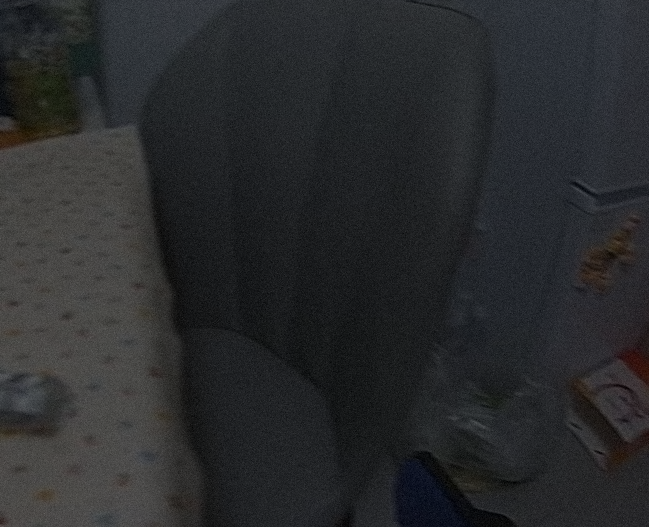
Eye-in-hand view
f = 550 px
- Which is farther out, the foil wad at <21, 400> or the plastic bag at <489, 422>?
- The plastic bag.
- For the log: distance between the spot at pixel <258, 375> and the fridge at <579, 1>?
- Roughly 77.8 cm.
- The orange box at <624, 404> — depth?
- Roughly 110.9 cm.
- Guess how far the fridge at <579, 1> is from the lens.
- Roughly 76.6 cm.
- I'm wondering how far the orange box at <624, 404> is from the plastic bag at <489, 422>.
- Roughly 42.4 cm.
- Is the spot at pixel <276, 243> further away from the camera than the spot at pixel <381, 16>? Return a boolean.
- True
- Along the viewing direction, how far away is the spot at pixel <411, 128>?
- Roughly 50.9 cm.
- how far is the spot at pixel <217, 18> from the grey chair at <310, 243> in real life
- Roughly 32.3 cm.
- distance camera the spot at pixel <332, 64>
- Roughly 60.9 cm.
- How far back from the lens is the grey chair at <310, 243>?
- Roughly 65.5 cm.
